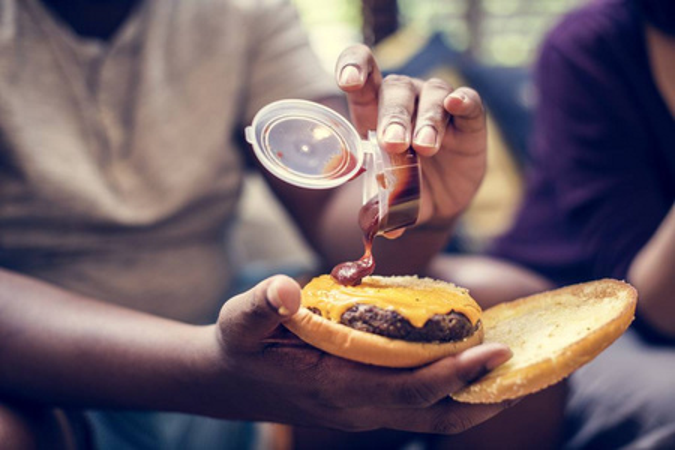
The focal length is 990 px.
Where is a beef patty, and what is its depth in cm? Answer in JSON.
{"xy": [404, 326], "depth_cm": 52.3}
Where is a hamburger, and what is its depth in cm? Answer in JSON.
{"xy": [465, 326], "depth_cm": 54.3}
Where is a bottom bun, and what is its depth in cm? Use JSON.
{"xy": [372, 342], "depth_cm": 51.3}
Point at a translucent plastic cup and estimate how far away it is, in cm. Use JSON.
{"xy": [335, 158], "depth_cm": 55.7}
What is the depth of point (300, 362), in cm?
53.0
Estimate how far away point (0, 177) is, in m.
0.71
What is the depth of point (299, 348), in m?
0.53
